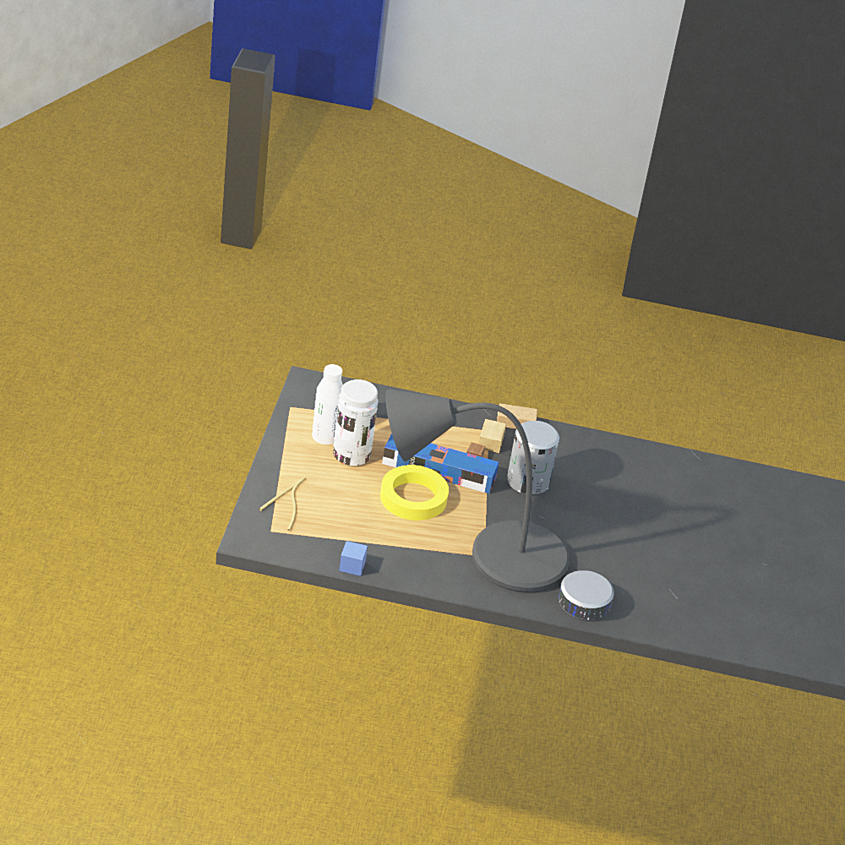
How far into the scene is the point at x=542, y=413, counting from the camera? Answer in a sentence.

That's 5.0 m.

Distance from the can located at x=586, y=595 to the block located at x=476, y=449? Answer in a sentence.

I'd say 0.4 m.

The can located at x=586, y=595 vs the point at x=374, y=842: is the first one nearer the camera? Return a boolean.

true

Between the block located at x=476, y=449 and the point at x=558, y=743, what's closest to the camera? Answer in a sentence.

It's the block located at x=476, y=449.

